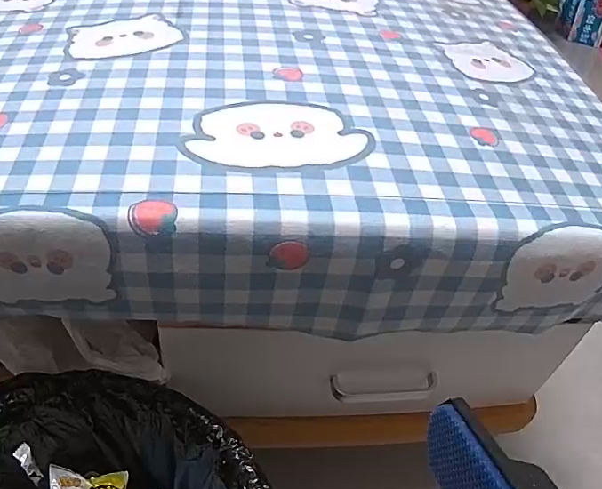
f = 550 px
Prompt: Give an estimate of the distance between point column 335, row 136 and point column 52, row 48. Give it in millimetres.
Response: 259

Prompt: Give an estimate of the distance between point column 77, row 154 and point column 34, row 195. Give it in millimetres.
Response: 44

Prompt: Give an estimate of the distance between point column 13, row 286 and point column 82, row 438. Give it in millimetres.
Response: 228

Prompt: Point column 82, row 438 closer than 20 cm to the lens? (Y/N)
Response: N

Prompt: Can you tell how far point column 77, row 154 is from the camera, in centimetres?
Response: 32.1

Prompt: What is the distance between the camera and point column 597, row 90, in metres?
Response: 1.666

